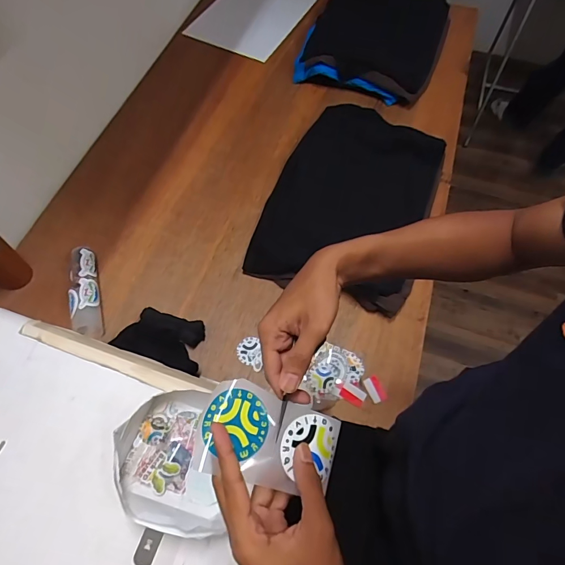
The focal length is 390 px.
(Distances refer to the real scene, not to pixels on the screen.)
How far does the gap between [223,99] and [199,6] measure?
1.994 feet

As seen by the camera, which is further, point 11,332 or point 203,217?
point 203,217

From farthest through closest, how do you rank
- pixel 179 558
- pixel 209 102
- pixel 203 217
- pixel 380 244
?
pixel 209 102 → pixel 203 217 → pixel 179 558 → pixel 380 244

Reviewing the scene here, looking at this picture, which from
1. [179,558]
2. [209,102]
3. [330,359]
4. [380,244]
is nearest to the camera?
[380,244]

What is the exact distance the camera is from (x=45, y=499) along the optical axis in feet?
1.651

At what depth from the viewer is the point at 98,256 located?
83.8cm

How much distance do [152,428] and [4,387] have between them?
22.7cm

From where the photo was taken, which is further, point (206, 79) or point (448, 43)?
point (448, 43)

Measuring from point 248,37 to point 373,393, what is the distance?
138.0 centimetres

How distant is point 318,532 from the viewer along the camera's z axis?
0.301 m

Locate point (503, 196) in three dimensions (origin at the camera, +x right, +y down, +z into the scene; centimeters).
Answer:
(116.0, -45.1, 203.0)

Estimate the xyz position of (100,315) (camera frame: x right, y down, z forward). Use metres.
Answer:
(-0.361, 0.066, 0.765)

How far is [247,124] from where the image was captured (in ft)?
3.352

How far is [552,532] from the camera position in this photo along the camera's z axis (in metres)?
0.275

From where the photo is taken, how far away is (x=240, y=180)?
3.118 feet

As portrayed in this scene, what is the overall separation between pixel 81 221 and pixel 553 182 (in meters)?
2.255

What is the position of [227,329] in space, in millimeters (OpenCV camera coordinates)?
(-111, 96, 785)

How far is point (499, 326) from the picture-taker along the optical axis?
63.75 inches

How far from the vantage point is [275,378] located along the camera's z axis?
0.372 meters

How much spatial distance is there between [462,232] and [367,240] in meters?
0.108

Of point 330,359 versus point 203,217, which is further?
point 203,217

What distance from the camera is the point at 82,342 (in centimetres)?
59.4

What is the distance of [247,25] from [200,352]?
1244 mm
